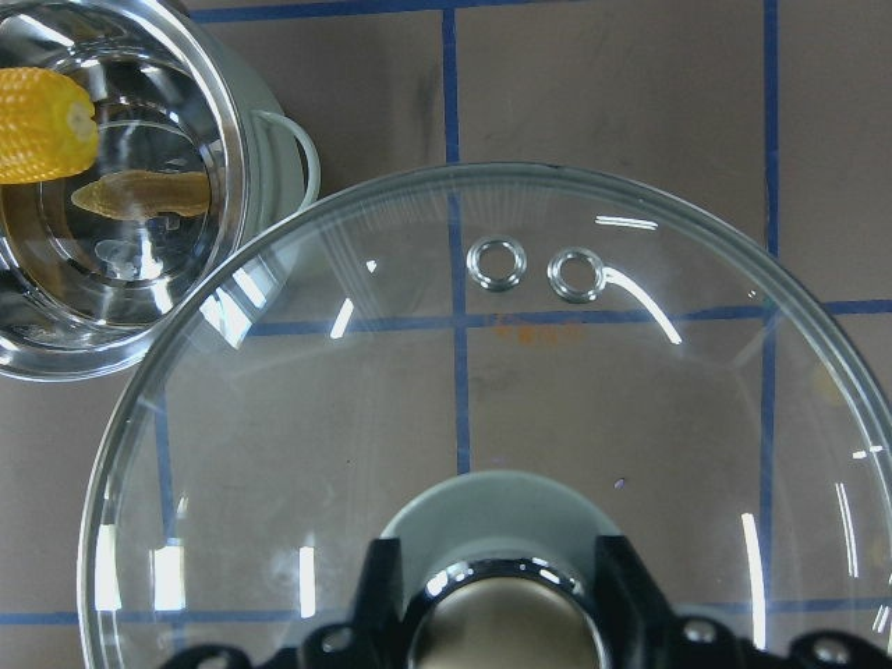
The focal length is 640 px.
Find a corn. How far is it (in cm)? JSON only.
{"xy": [48, 128], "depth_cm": 32.5}
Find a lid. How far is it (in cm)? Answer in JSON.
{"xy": [565, 326], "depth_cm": 48.1}
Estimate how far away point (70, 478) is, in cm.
52.4
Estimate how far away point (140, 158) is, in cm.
45.9
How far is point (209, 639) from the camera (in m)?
0.228
